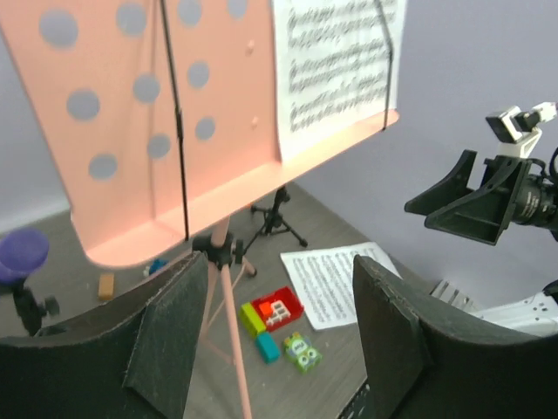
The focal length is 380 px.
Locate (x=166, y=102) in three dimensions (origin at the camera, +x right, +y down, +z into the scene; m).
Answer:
(-0.080, -0.077, 0.271)

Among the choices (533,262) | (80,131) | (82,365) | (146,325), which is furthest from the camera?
(533,262)

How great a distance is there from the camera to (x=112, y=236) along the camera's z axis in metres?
0.28

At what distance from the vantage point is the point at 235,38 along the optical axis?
0.29 meters

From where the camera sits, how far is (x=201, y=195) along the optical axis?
32.8 cm

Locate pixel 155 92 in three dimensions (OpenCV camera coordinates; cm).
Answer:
(-8.5, -8.1, 26.1)

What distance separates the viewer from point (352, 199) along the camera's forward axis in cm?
105.3

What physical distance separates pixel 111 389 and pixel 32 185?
876 millimetres

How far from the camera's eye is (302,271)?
88.6cm

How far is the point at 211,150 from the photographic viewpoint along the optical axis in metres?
0.32

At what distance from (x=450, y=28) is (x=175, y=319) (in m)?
0.83

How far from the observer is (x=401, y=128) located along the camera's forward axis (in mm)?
885

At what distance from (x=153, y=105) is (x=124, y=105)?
21mm

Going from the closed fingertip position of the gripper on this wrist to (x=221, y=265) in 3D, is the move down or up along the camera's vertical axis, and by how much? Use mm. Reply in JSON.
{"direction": "down", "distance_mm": 58}

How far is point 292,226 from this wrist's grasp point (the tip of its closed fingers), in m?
0.85

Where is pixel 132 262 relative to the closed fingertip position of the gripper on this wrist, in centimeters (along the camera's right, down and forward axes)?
(-10.5, 1.9, 12.0)

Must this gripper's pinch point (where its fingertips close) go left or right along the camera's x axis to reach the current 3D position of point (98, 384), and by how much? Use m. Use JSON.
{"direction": "left", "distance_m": 0.029}

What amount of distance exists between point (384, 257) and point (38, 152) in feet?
2.75

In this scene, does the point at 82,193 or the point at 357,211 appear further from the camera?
the point at 357,211

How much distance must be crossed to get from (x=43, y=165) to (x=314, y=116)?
0.65 m

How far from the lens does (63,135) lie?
22.8 cm

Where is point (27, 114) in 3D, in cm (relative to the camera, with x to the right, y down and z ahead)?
(-46.7, -17.6, 70.2)

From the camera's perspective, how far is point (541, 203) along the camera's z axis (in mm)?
431

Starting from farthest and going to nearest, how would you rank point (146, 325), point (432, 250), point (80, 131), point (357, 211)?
point (357, 211), point (432, 250), point (80, 131), point (146, 325)

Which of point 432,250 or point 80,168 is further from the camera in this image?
point 432,250

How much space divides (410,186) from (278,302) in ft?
1.42

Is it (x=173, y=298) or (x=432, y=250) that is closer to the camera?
(x=173, y=298)
